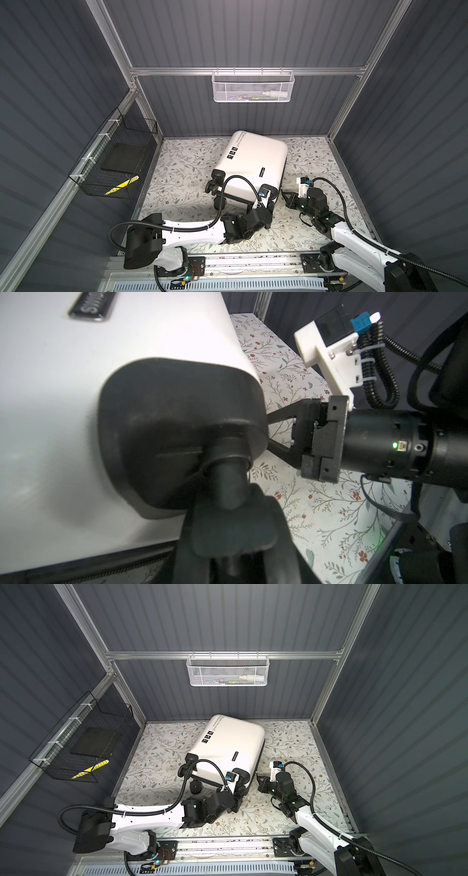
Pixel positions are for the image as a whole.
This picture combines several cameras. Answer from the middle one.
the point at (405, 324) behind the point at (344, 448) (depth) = 0.228 meters
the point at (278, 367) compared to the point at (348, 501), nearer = the point at (348, 501)
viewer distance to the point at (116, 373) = 0.068 meters
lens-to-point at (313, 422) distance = 0.157 meters
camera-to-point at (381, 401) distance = 0.155 meters
